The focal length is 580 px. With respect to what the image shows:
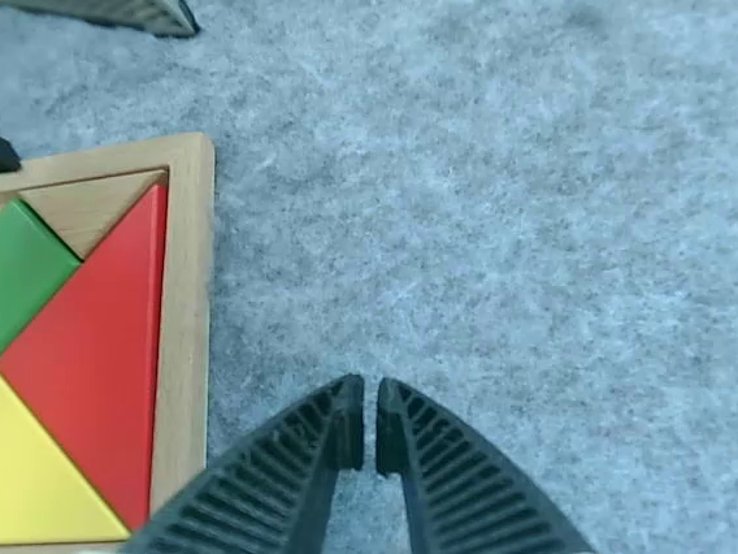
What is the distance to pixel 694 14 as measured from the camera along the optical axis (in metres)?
0.157

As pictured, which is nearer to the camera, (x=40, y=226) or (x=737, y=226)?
(x=737, y=226)

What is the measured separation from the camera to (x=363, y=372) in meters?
0.154

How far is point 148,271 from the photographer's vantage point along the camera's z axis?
0.552ft

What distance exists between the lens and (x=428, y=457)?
0.332 feet

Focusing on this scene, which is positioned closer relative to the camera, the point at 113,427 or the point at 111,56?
the point at 113,427

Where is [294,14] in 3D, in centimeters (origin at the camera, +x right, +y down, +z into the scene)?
(-2.4, -8.4, 19.1)

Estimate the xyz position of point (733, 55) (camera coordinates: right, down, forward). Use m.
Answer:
(0.096, -0.059, 0.151)

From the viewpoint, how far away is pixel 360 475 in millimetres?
147

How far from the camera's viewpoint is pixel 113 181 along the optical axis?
18.0 centimetres

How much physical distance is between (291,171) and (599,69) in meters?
0.092

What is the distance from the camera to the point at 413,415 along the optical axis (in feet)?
0.383

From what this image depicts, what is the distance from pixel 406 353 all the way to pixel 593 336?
4.7 centimetres

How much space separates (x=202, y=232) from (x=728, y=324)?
0.456 feet

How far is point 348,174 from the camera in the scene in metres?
0.171

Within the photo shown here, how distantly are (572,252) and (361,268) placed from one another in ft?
0.184

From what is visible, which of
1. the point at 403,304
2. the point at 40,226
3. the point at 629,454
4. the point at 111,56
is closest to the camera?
the point at 629,454

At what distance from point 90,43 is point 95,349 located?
113mm

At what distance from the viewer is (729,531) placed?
0.406ft

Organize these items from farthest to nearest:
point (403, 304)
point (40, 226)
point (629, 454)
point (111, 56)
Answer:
point (111, 56)
point (40, 226)
point (403, 304)
point (629, 454)

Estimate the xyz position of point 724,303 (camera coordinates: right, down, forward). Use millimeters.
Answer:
(85, 6, 136)

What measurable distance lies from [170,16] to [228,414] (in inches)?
5.04

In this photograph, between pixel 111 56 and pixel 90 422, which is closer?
pixel 90 422
